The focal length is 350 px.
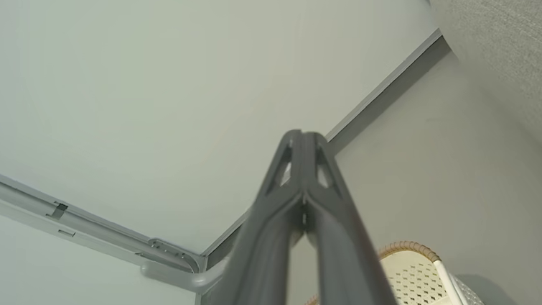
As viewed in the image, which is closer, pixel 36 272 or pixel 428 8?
pixel 428 8

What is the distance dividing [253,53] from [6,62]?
0.504 m

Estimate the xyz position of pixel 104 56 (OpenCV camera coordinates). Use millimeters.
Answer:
(-341, -197, 719)

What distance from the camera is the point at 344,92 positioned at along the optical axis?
79.4cm

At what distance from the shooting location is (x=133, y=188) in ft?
3.093

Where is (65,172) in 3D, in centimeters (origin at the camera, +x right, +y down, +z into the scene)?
(-50.4, 4.7, 89.8)

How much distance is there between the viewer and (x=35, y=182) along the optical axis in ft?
2.989

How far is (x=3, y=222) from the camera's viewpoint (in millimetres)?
790

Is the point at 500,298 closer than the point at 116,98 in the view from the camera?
Yes

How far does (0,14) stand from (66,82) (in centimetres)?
16.9

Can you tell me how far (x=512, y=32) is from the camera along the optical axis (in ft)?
0.846

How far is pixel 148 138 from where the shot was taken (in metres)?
0.849

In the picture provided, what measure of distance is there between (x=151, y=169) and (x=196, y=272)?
36.9 cm

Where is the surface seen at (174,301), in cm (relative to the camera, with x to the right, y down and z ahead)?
(-24.1, 37.3, 94.5)

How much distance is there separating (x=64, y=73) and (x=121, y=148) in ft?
0.702

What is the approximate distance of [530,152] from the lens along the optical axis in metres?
0.515

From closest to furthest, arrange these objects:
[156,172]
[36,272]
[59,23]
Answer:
[59,23] → [36,272] → [156,172]

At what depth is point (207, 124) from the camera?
2.734 ft

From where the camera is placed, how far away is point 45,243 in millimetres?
822

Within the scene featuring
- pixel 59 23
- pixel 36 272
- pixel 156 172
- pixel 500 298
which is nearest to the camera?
pixel 500 298

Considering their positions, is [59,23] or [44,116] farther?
[44,116]

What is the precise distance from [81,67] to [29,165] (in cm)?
31.7

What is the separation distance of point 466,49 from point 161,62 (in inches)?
22.96
